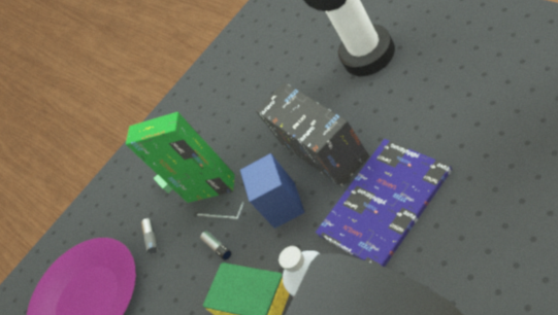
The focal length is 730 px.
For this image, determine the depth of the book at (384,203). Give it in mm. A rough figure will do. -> 1093 millimeters
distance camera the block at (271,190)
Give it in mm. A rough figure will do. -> 1108 millimeters
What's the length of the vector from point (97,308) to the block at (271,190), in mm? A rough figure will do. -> 380 millimeters
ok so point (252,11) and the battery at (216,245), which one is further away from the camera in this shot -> Point (252,11)
